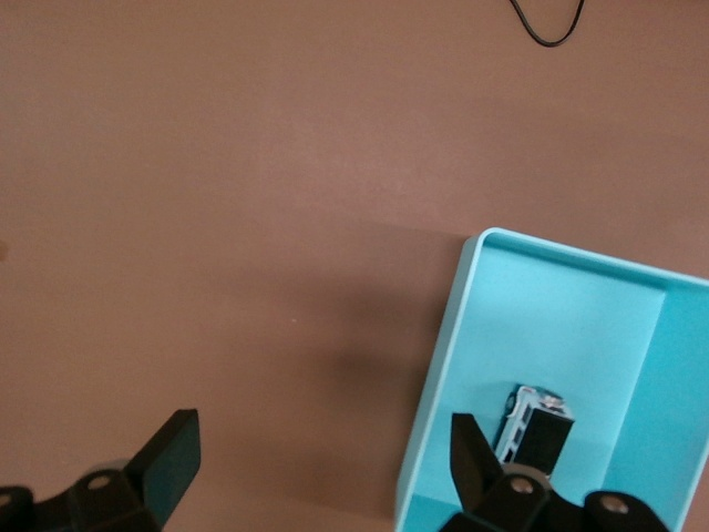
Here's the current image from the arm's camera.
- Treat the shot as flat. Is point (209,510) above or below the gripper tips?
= below
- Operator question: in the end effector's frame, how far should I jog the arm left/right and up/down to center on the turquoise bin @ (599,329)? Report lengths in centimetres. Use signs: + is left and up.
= [-27.5, -4.1]
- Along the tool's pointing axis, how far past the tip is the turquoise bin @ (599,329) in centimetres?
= 28.9
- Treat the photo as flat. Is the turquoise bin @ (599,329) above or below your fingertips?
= above
